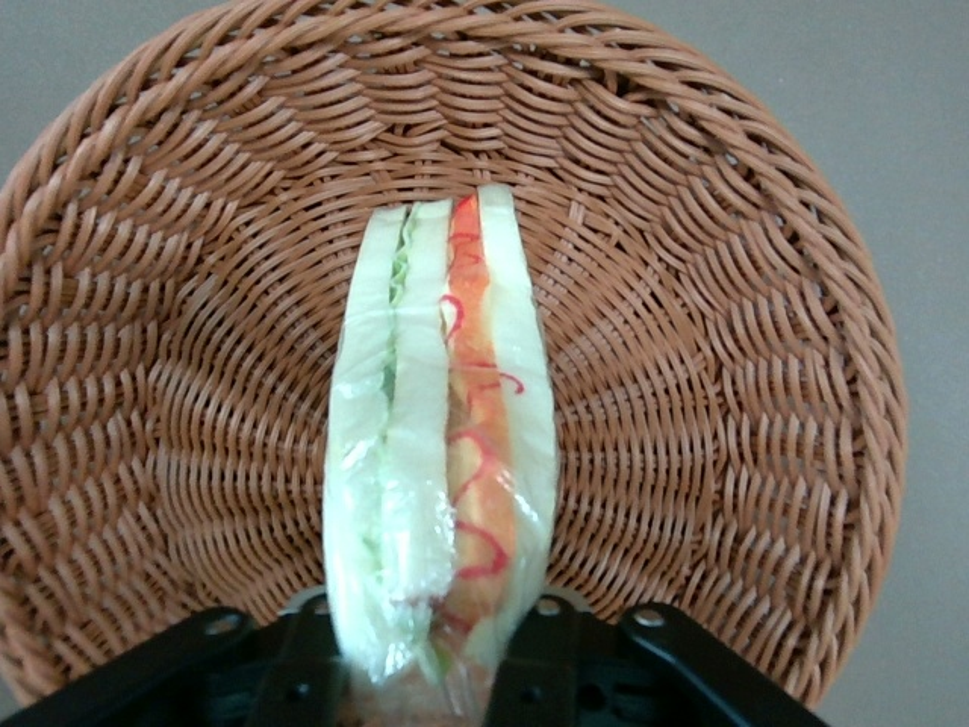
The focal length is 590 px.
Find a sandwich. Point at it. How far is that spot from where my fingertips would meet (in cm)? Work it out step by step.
Where the fingertips would meet: at (445, 559), depth: about 16.3 cm
Sandwich: at (441, 485), depth: about 12.6 cm
Forward = object depth - fingertip depth = 12.6 - 16.3 = -3.7 cm
Right of the fingertips: about 0.2 cm
Down from the fingertips: about -2.8 cm
Total distance = sqrt(forward^2 + right^2 + down^2) = sqrt((-3.7)^2 + 0.2^2 + (-2.8)^2) = 4.6 cm
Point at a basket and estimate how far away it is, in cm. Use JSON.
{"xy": [727, 303], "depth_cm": 20.4}
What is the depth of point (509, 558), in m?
0.122
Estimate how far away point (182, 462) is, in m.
0.219
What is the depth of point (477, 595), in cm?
11.9
